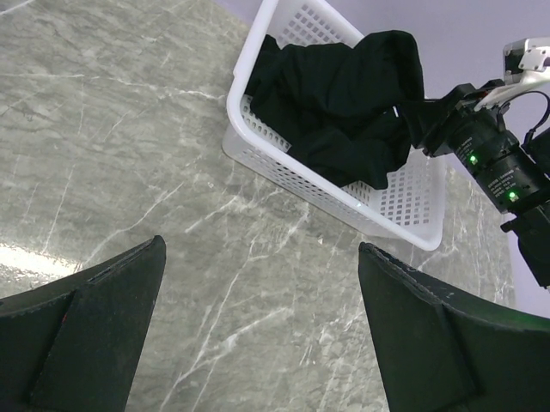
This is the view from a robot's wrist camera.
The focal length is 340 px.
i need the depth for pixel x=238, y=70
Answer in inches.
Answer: The depth is 13.1 inches.
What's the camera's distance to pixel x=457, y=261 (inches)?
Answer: It's roughly 26.5 inches from the lens.
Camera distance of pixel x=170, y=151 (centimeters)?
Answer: 38.5 centimeters, roughly.
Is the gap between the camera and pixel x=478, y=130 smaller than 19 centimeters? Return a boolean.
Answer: false
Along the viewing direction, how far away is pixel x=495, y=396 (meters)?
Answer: Depth: 0.060 meters.
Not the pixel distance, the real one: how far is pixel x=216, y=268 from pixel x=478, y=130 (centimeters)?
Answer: approx 33.1 centimeters
